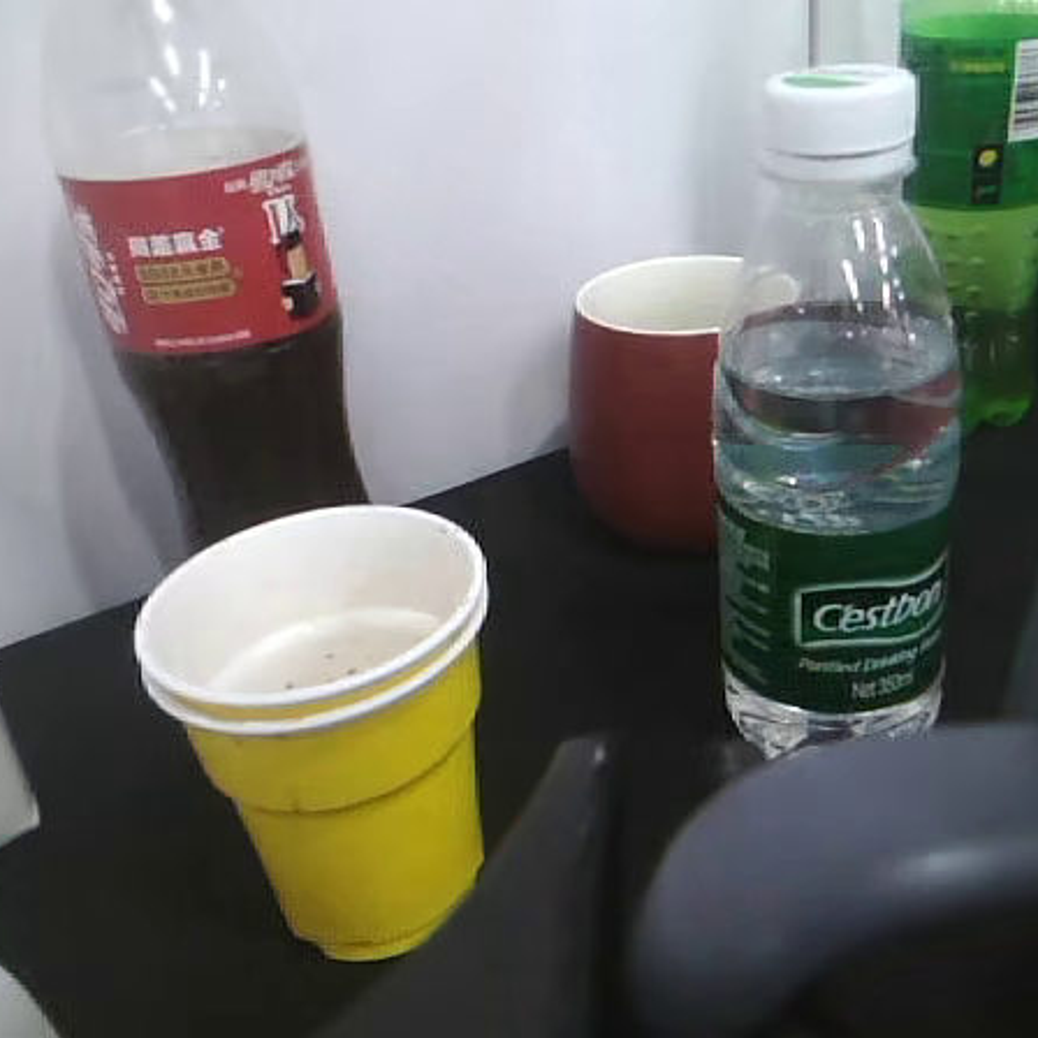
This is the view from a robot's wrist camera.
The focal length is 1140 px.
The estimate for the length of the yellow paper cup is 97 millimeters.
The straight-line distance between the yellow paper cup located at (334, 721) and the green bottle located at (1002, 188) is 313 millimeters.
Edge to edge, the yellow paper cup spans 56 millimeters.
